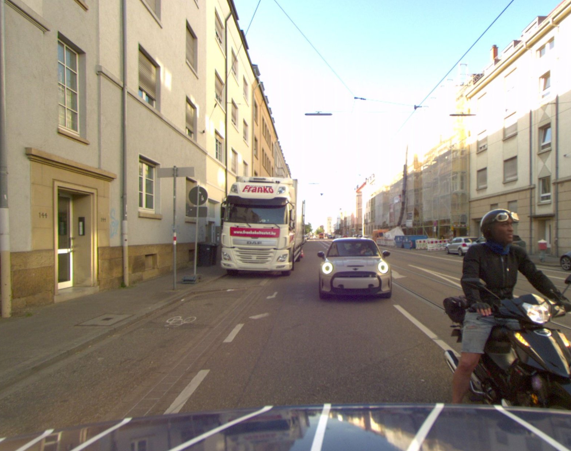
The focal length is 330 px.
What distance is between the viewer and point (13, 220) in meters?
6.56

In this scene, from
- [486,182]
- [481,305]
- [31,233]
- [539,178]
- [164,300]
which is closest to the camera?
[481,305]

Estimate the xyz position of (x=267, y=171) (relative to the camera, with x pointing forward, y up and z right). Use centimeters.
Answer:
(3786, 601, -171)

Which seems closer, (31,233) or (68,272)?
(31,233)

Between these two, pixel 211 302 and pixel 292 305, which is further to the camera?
pixel 211 302

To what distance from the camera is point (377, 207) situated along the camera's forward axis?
65.1 m

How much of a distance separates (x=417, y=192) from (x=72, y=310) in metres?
43.2

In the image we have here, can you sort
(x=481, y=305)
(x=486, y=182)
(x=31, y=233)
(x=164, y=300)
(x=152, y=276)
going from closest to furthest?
(x=481, y=305)
(x=31, y=233)
(x=164, y=300)
(x=152, y=276)
(x=486, y=182)

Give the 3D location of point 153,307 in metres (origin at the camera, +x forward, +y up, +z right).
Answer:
(7.66, -1.81, -2.81)

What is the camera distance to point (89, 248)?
8.54 metres

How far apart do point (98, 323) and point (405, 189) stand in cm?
4232

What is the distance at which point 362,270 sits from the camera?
7.21 m

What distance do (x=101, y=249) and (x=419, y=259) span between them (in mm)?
17199

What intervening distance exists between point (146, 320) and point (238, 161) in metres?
18.9

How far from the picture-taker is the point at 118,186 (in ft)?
31.8

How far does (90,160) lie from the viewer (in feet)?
28.7

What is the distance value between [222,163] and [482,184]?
22019 mm

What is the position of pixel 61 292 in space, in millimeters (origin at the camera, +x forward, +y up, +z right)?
(8257, -1544, -4991)

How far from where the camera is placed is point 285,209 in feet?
38.7

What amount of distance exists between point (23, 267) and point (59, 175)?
1991mm

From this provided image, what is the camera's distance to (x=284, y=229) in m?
11.6

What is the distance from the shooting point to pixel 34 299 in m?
6.87

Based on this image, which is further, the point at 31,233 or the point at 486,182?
the point at 486,182
